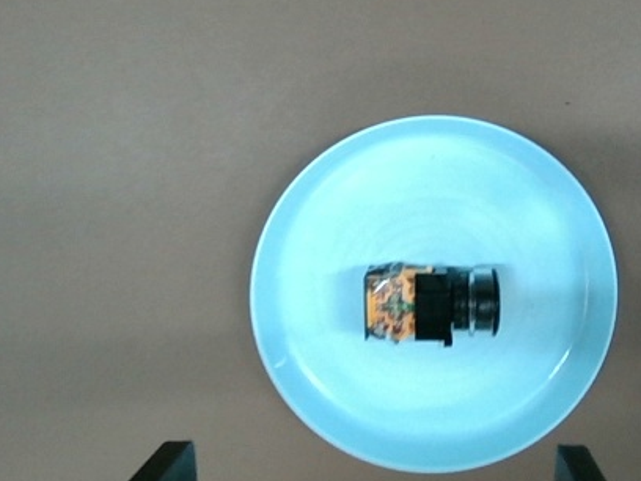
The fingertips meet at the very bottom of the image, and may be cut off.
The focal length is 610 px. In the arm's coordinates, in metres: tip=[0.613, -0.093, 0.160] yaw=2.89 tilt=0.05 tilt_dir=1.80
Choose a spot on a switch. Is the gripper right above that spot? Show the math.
Switch: at (431, 305)
Where the gripper would land: (386, 337)
Gap right in the picture: about 0.023 m
Gap up in the picture: about 0.016 m
Picture right, in the arm's axes = (cos(yaw), sin(yaw)) = (cos(2.89), sin(2.89)) = (-0.969, 0.249)
Picture up, in the arm's axes = (-sin(yaw), cos(yaw)) = (-0.249, -0.969)
Move = gap right * picture right + gap up * picture up = 0.023 * (-0.969, 0.249) + 0.016 * (-0.249, -0.969) = (-0.026, -0.010) m
New position = tip + move = (0.613, -0.093) + (-0.026, -0.010) = (0.587, -0.103) m
Distance to move = sqrt((-0.026)^2 + (-0.010)^2) = 0.028 m
Lined up (within 0.02 m)? 0.028 >= 0.02, so no
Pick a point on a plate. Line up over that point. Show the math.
Plate: at (377, 184)
Where the gripper would land: (386, 337)
Gap right in the picture: about -0.003 m
Gap up in the picture: about 0.075 m
Picture right, in the arm's axes = (cos(yaw), sin(yaw)) = (cos(2.89), sin(2.89)) = (-0.969, 0.249)
Picture up, in the arm's axes = (-sin(yaw), cos(yaw)) = (-0.249, -0.969)
Move = gap right * picture right + gap up * picture up = -0.003 * (-0.969, 0.249) + 0.075 * (-0.249, -0.969) = (-0.016, -0.073) m
New position = tip + move = (0.613, -0.093) + (-0.016, -0.073) = (0.597, -0.166) m
Distance to move = sqrt((-0.016)^2 + (-0.073)^2) = 0.075 m
Lined up already (within 0.02 m)? 0.075 >= 0.02, so no
